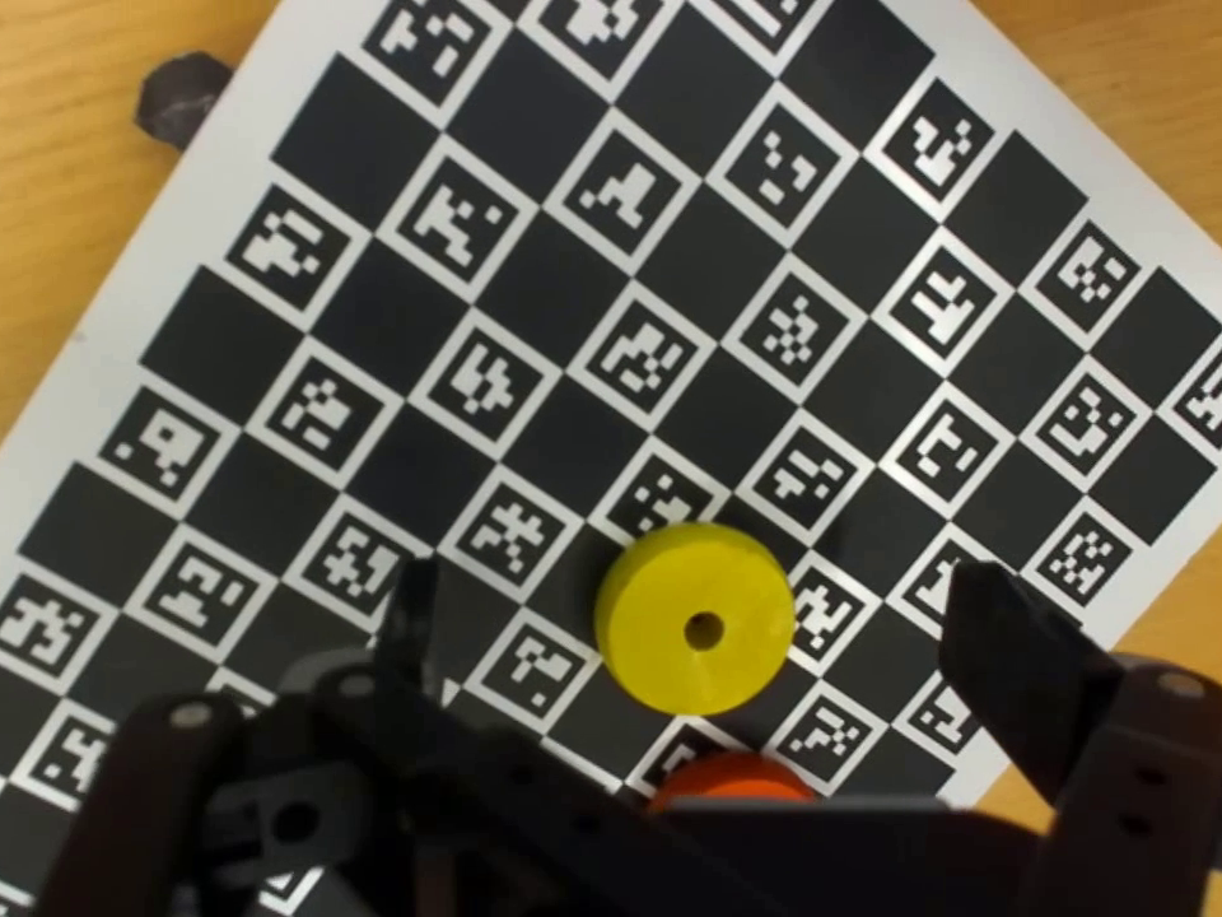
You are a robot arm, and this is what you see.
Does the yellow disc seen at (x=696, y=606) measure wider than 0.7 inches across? yep
